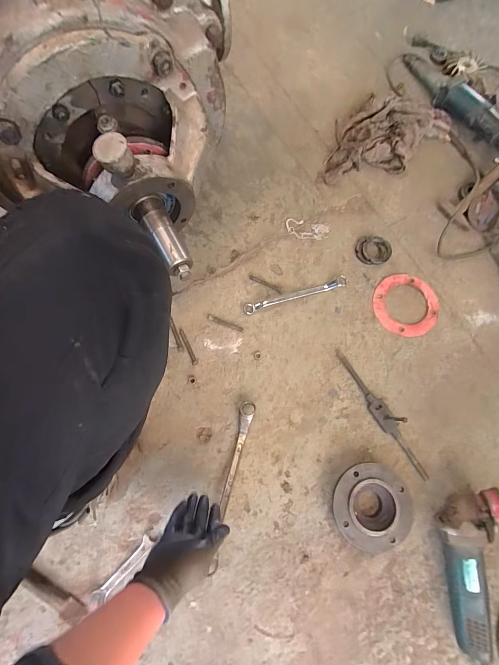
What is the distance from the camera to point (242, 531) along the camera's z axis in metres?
0.618

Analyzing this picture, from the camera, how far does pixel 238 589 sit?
0.590m

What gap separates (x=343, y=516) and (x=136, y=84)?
802 mm

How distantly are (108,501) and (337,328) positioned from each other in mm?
586

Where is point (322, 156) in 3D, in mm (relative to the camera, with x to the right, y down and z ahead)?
(196, -469, 832)

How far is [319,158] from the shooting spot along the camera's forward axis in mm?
830

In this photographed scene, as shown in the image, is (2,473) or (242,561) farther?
(242,561)

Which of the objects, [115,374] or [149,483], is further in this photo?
[149,483]

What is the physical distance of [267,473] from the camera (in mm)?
642

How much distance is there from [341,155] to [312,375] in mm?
567

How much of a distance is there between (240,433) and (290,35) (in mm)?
1098

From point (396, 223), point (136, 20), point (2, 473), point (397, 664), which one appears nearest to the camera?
point (2, 473)

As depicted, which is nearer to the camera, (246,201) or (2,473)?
(2,473)

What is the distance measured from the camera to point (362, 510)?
0.626m

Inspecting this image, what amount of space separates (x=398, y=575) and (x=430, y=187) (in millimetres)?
903

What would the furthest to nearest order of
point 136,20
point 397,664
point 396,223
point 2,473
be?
1. point 396,223
2. point 397,664
3. point 136,20
4. point 2,473

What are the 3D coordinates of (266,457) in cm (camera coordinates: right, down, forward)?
(3.6, 26.1, 65.1)

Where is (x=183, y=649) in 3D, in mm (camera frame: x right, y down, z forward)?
(-120, 577, 566)

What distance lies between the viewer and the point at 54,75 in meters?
0.386

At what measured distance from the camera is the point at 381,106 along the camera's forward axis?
0.797 metres

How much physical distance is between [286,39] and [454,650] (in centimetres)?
149.3

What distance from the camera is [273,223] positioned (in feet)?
2.555

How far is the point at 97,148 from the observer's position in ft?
1.240
